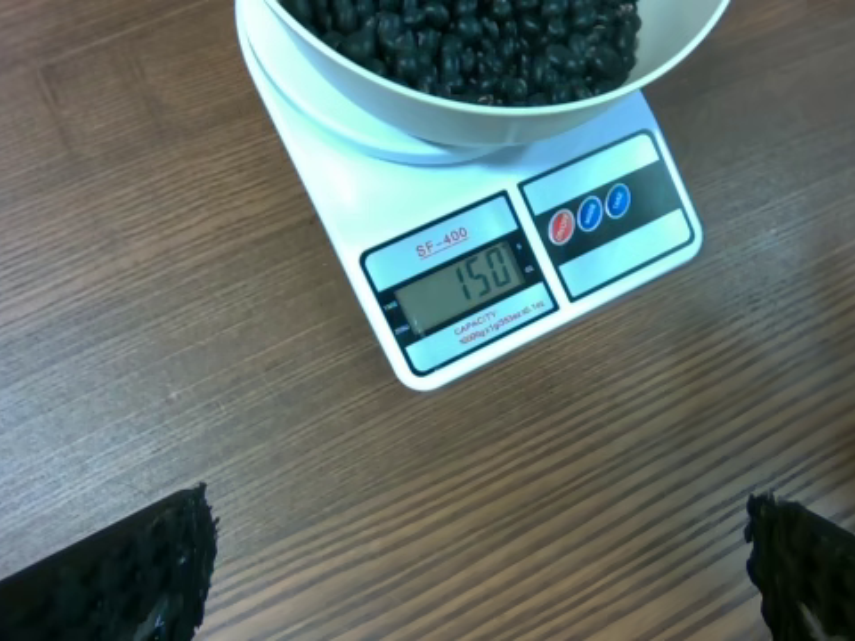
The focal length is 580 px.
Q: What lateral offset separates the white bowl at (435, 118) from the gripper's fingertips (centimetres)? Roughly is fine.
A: 2 centimetres left.
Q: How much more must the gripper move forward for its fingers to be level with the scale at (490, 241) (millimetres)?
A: ~161 millimetres.
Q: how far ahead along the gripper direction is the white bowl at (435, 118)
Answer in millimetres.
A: ~113 millimetres.
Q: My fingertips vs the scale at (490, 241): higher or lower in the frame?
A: Lower.
